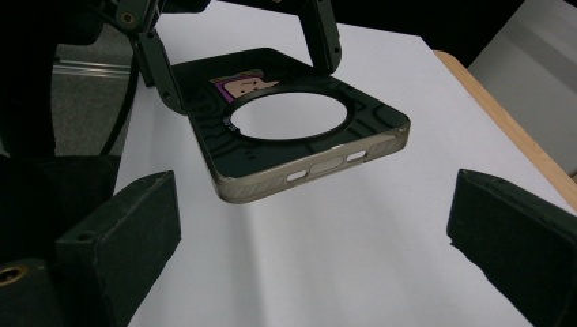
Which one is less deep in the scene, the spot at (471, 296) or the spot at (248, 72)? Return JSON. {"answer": "spot at (248, 72)"}
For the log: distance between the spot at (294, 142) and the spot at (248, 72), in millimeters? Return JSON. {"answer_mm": 82}
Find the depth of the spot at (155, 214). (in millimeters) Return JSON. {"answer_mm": 76}
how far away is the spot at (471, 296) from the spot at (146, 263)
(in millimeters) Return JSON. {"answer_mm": 274}
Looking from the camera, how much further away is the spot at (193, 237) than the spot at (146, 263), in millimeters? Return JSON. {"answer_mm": 152}
